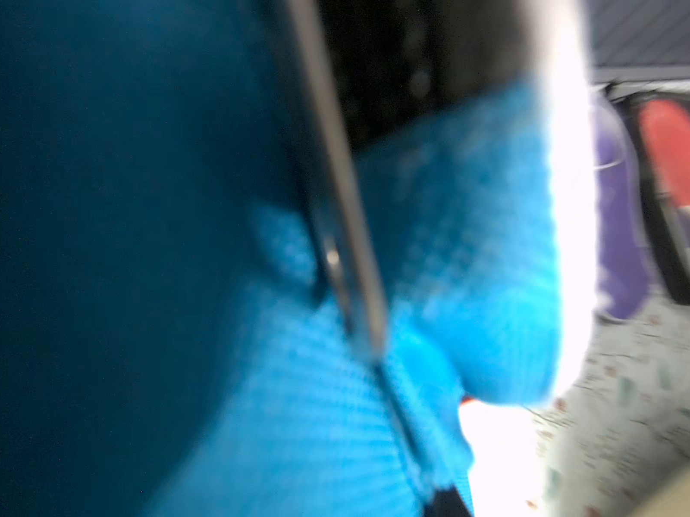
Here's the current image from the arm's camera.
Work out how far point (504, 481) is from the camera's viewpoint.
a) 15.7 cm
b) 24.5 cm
b

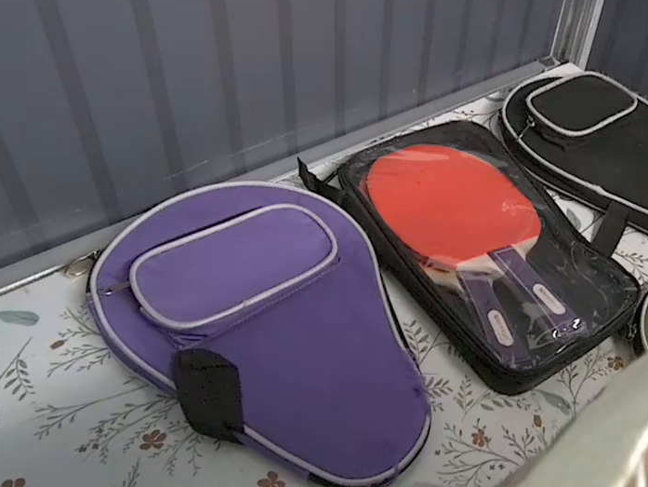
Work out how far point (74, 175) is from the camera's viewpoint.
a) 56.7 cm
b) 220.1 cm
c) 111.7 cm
a

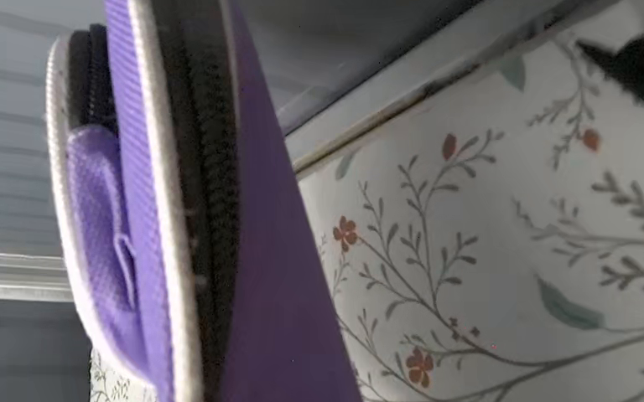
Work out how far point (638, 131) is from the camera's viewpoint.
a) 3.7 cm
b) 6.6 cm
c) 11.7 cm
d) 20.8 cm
d

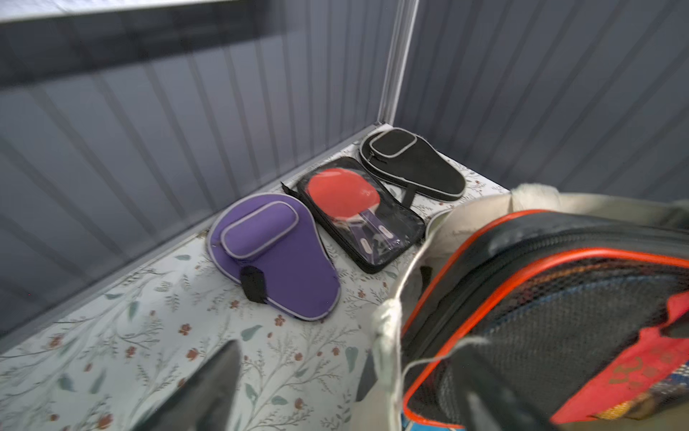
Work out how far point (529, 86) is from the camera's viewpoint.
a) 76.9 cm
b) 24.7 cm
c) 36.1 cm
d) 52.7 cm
d

